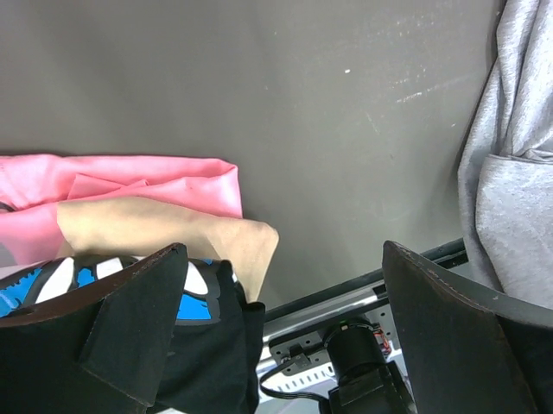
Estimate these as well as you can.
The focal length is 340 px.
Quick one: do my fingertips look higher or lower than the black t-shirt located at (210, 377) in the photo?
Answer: higher
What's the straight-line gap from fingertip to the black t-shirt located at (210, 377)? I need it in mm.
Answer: 224
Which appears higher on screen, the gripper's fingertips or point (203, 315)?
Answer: the gripper's fingertips
